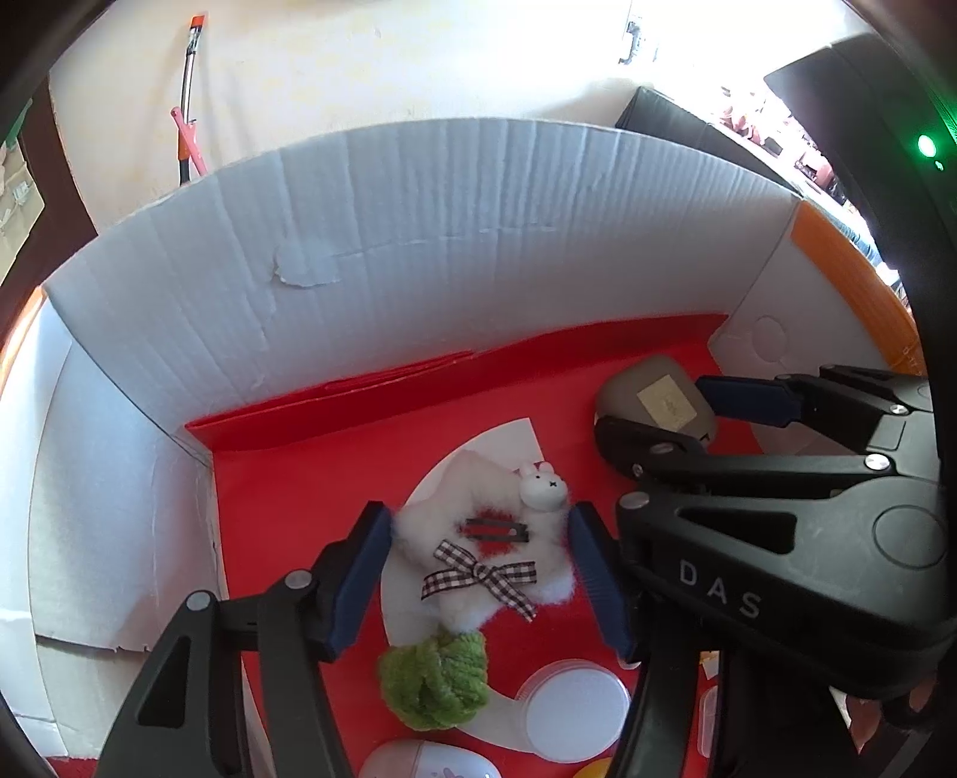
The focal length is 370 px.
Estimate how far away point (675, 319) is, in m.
0.150
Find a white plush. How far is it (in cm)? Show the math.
Pixel: (473, 485)
Endpoints: (398, 512), (565, 536)
Span in pixels = sqrt((565 - 398)^2 + (536 - 512)^2) = 169 px
True span: about 5.5 cm
Depth = focal length * true span / span in pixels = 370 * 5.5 / 169 = 12.0 cm
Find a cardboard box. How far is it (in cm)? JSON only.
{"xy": [317, 263], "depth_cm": 8.5}
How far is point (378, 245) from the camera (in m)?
0.088
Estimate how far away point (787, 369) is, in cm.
13.2
